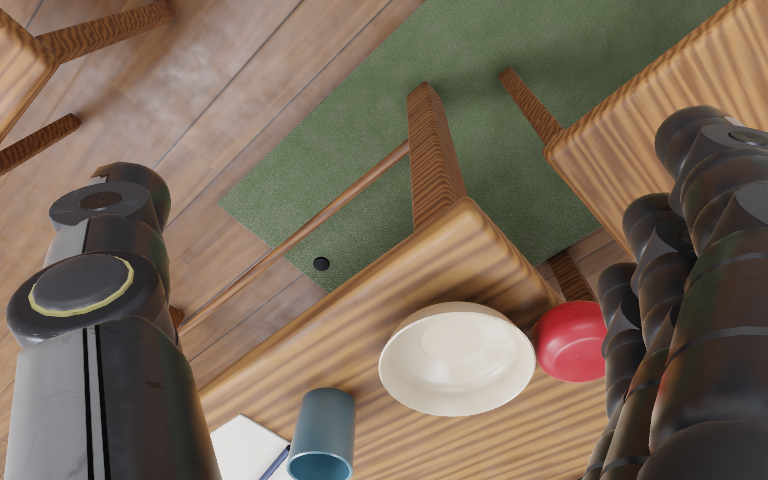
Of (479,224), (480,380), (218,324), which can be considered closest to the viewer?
(479,224)

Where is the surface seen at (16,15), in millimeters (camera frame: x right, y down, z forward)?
(-834, -510, 1020)

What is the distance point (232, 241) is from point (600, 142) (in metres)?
1.05

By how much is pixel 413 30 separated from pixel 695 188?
1004mm

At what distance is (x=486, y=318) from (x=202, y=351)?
1404 mm

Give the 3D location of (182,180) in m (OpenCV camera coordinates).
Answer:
(-0.559, -0.165, 1.246)

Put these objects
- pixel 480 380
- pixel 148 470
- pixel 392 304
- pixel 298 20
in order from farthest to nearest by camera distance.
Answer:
pixel 298 20 > pixel 480 380 > pixel 392 304 > pixel 148 470

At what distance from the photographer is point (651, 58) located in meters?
1.02

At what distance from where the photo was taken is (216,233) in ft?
4.41

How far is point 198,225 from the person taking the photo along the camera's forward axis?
1.33 m

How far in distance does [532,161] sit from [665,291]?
1.12 m

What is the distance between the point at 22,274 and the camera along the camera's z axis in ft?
4.76

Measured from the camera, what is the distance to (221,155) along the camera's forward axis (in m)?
1.20

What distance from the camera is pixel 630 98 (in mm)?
631

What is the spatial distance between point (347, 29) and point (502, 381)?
83.5cm

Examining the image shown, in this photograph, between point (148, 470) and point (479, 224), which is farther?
point (479, 224)

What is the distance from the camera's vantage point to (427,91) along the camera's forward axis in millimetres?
993

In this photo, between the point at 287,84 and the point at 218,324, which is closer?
the point at 287,84

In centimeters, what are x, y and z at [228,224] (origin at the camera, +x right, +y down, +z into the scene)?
(-45.8, -4.6, 132.4)

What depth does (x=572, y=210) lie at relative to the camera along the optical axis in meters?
1.25

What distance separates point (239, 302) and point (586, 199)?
1.15m

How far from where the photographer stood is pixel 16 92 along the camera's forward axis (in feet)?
2.12

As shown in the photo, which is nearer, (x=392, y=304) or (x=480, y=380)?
(x=392, y=304)
